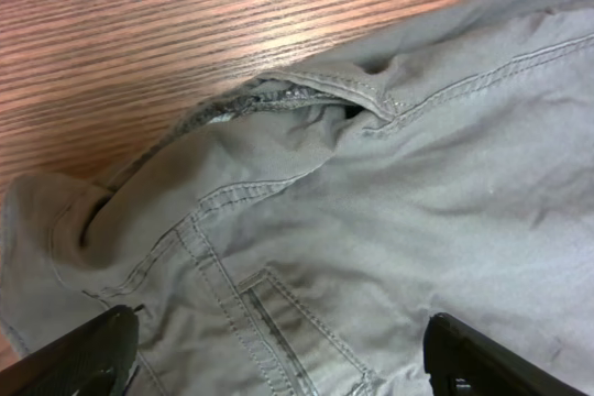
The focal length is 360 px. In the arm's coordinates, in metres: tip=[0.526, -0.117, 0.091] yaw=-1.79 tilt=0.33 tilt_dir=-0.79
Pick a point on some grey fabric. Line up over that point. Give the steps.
Grey fabric: pixel (310, 223)
Going straight down, the gripper lands at: (249, 232)
Gap right in the picture ≈ 0.032 m
Gap up in the picture ≈ 0.003 m
Picture right, in the arm's axes = (cos(yaw), sin(yaw)) = (cos(-1.79), sin(-1.79)) = (-0.217, -0.976)
Picture up, in the arm's axes = (-sin(yaw), cos(yaw)) = (0.976, -0.217)
Move = gap right · picture right + gap up · picture up = 0.032 · (-0.217, -0.976) + 0.003 · (0.976, -0.217) = (-0.004, -0.032) m
Target = tip + move = (0.526, -0.117) + (-0.004, -0.032) = (0.522, -0.149) m
Distance to move = √((-0.004)² + (-0.032)²) = 0.032 m
Lined up before moving (within 0.02 m)? 0.032 ≥ 0.02, so no
